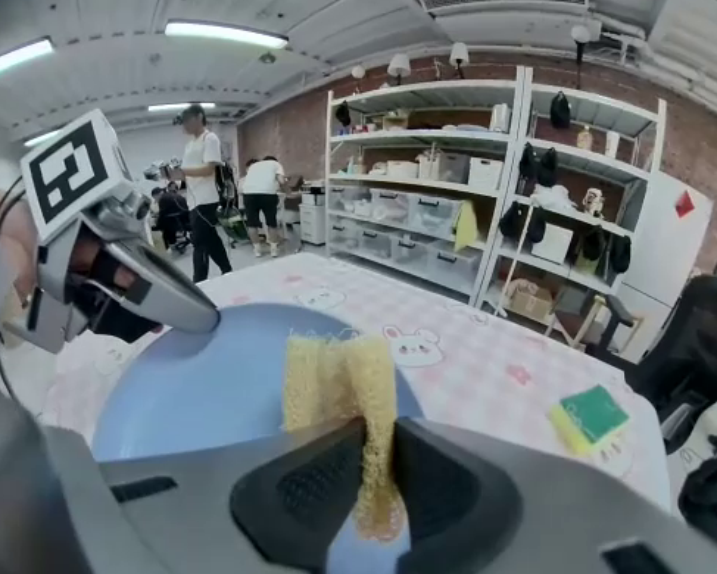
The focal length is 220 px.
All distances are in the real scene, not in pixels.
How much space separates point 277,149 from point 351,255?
3.004 meters

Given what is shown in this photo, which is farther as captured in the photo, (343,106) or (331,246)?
(331,246)

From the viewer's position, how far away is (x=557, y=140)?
1.287 metres

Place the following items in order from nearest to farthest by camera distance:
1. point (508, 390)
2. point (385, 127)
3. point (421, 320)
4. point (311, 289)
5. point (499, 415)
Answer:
point (499, 415)
point (508, 390)
point (421, 320)
point (311, 289)
point (385, 127)

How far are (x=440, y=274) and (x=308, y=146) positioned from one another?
313.9 cm

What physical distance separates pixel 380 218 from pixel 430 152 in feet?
2.545

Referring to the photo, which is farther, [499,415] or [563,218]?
[563,218]

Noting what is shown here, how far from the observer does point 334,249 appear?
2.821m

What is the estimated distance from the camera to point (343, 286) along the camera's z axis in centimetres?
42.5

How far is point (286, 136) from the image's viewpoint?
146.33 inches

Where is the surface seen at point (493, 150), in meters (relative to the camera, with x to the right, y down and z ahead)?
(1.168, -1.257, 1.620)

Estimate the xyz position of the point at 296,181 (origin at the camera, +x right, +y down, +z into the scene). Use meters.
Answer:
(-1.050, -1.765, 3.556)

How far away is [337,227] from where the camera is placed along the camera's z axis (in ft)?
8.434

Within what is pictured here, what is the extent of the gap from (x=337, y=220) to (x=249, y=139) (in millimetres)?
4100

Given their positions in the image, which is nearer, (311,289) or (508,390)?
(508,390)

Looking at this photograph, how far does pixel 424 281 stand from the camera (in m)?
2.253

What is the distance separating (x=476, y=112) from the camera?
1668mm

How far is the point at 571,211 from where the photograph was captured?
105.9 cm

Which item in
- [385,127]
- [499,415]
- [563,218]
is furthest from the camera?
[385,127]

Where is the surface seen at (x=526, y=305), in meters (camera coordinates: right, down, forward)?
(1.274, 0.118, 1.403)

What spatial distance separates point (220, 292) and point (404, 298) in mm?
350

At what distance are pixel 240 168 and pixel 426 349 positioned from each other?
6754mm

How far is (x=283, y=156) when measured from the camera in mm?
3927
